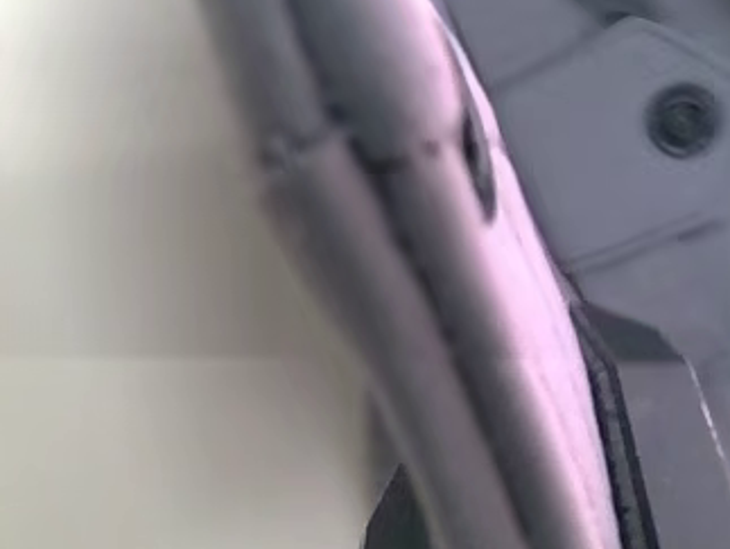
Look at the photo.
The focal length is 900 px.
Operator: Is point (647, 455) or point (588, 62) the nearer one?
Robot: Point (647, 455)
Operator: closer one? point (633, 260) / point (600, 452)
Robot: Point (600, 452)
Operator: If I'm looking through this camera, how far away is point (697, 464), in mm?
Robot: 63 mm
